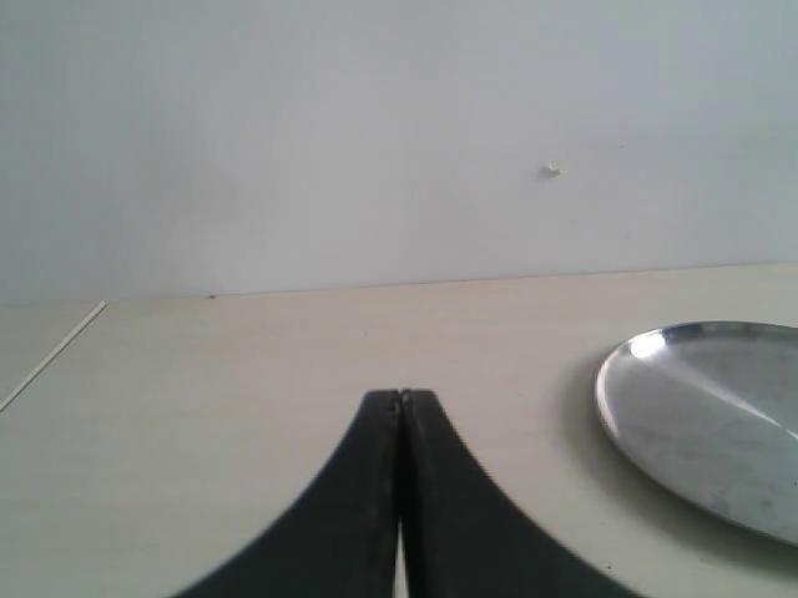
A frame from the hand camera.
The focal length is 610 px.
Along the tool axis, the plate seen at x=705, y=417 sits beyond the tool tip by 11.2 inches.
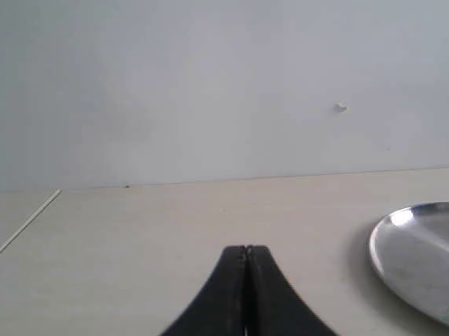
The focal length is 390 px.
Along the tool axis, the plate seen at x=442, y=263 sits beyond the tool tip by 11.2 inches.
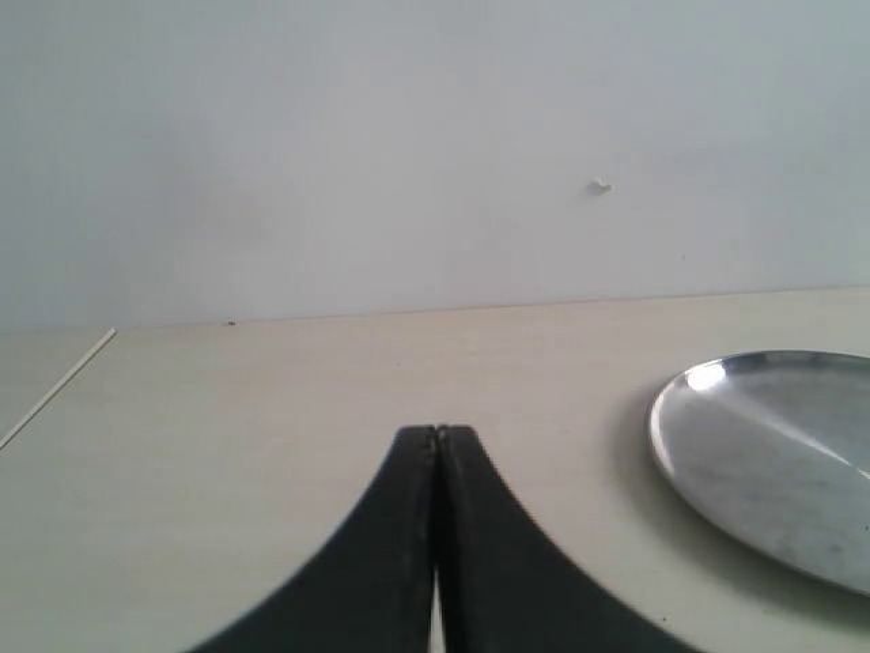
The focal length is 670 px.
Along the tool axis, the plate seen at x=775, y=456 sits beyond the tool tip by 11.2 inches.
